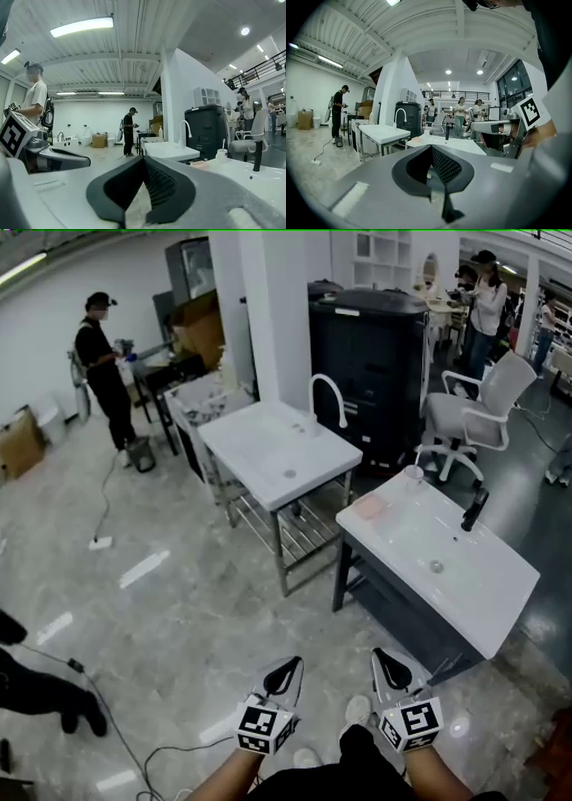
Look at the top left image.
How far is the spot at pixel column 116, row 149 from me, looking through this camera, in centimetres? It's roughly 391.5cm from the lens.
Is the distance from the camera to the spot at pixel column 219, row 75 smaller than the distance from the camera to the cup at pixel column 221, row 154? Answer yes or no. No.
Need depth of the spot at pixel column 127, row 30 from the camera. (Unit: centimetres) Looks like 130.0cm.
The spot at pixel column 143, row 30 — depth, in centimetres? The camera is 131.5cm from the spot at pixel column 143, row 30.
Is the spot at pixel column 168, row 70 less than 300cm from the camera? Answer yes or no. Yes.
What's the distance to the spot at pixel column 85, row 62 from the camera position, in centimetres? Maybe 206.5cm.
